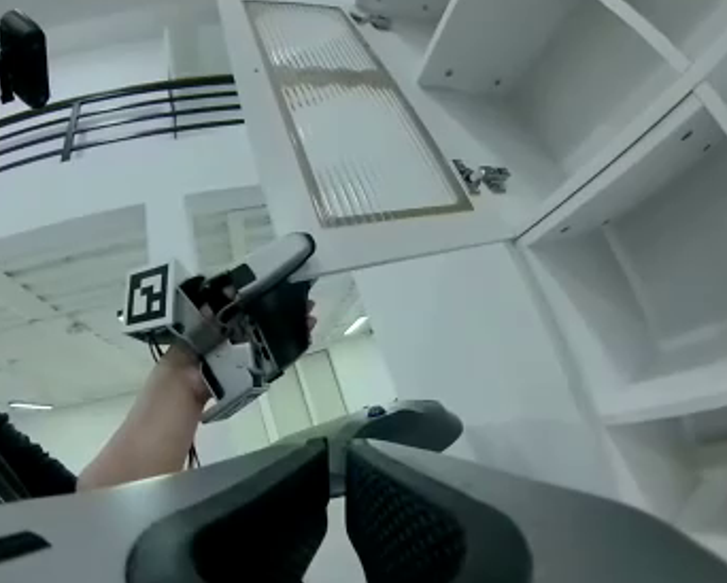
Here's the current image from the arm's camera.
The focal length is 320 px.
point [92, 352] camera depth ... 331.1 centimetres.
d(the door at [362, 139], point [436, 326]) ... 85.3 centimetres.
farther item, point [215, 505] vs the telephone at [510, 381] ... Telephone not visible.
